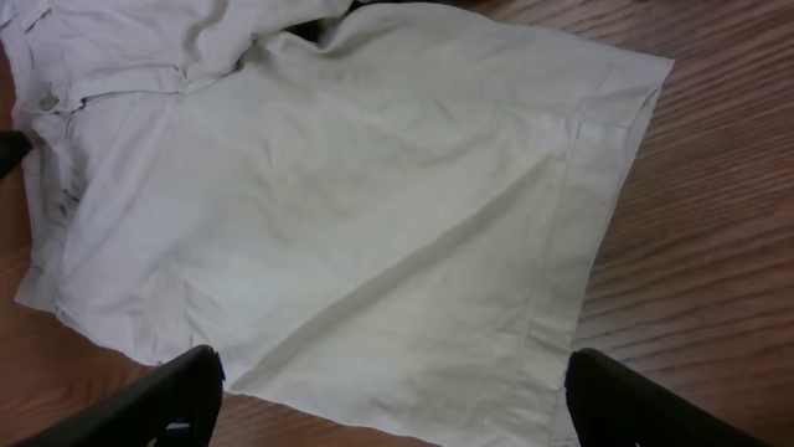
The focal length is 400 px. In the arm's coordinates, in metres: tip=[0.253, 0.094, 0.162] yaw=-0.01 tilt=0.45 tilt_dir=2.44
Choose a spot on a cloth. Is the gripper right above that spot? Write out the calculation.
Cloth: pixel (326, 212)
Going straight down, the gripper lands at: (489, 239)
Error right in the picture ≈ -0.118 m
Error up in the picture ≈ 0.011 m
Picture right, in the arm's axes = (cos(yaw), sin(yaw)) = (cos(-0.01), sin(-0.01)) = (1.000, -0.010)
Picture up, in the arm's axes = (-sin(yaw), cos(yaw)) = (0.010, 1.000)
Move = error right × picture right + error up × picture up = -0.118 × (1.000, -0.010) + 0.011 × (0.010, 1.000) = (-0.118, 0.012) m
New position = tip + move = (0.253, 0.094) + (-0.118, 0.012) = (0.135, 0.106) m
Distance to move = √((-0.118)² + 0.012²) = 0.119 m
Lined up (within 0.02 m)? 0.119 ≥ 0.02, so no
